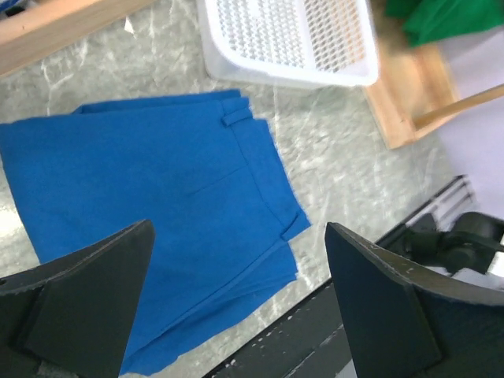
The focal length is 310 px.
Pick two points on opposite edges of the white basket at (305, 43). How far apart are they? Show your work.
Real span ~ 24.9 cm
Edges: (203, 44), (375, 44)
Span in pixels = 375 - 203 = 172 px
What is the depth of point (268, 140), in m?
0.411
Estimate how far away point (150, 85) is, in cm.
37.4
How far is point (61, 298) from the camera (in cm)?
7.9
